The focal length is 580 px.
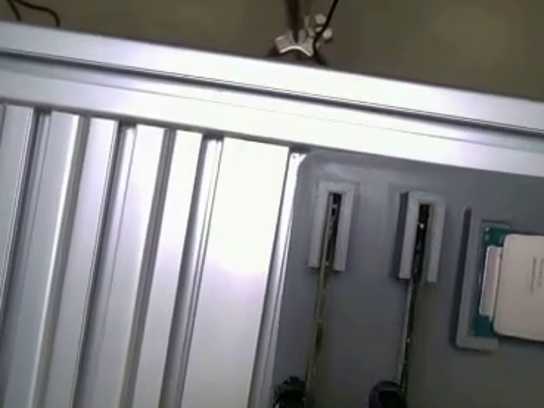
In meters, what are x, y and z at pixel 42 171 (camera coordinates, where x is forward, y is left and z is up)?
(0.266, 0.104, 0.014)

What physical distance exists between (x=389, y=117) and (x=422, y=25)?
0.929 meters

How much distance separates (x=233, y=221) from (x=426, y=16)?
975mm

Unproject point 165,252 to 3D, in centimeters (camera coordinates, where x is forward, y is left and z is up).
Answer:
(26.1, 4.7, -2.2)

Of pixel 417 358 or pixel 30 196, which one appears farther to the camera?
pixel 30 196

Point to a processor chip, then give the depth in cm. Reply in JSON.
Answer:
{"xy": [540, 286], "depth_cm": 22.8}

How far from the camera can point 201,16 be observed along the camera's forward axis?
1.140m

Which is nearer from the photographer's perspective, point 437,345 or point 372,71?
point 437,345

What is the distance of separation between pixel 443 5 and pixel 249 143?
97.7 centimetres

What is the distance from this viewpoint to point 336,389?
24.2 centimetres

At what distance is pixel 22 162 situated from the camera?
0.873 feet

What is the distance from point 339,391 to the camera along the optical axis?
242mm

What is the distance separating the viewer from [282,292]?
257mm

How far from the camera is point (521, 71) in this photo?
1091 mm

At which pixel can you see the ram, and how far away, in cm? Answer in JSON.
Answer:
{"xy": [323, 314], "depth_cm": 24.5}

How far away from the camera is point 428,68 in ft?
3.606

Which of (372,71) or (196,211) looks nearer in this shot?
(196,211)

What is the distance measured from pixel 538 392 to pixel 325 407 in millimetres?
90

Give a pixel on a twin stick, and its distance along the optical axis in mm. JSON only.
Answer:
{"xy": [407, 314], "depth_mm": 237}

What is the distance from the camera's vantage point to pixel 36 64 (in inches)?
10.66
